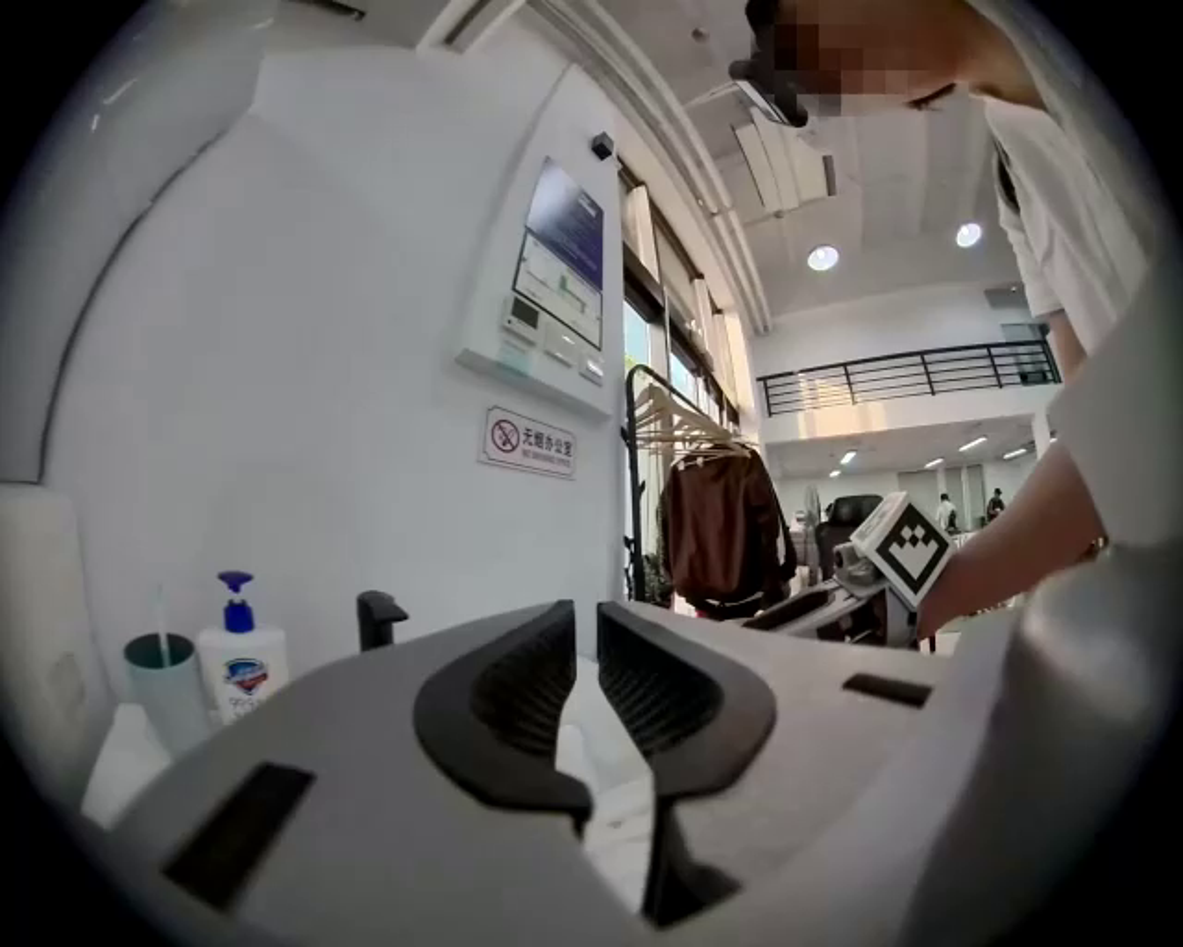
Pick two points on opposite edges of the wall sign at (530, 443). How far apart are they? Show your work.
True size: about 11.2 cm
Endpoints: (525, 471), (535, 420)
Apparent size = sqrt((535 - 525)^2 + (471 - 420)^2) = 52 px
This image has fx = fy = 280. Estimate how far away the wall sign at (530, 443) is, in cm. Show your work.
Distance from the camera = focal length * true size / apparent size = 280 * 11.2 / 52 = 60.3 cm
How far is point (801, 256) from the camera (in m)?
3.388
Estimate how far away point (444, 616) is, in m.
0.387
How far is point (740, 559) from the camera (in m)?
1.039
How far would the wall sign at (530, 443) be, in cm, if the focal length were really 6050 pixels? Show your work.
Distance from the camera = focal length * true size / apparent size = 6050 * 11.2 / 52 = 1303.1 cm
